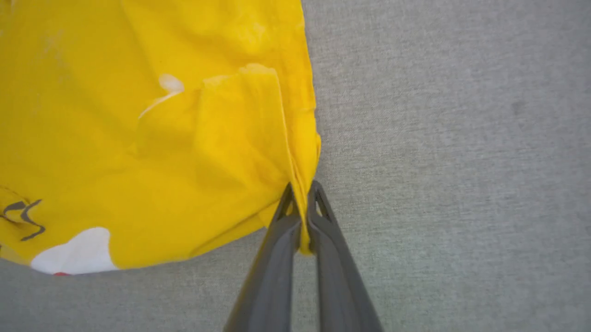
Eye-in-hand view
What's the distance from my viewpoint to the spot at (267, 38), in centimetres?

approximately 14 centimetres

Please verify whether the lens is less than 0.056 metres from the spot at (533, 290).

no

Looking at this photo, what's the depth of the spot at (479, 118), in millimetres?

approximately 118 millimetres

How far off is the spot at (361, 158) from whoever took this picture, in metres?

approximately 0.12 metres

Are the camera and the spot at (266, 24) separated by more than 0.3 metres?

no

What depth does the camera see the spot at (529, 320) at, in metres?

approximately 0.11 metres

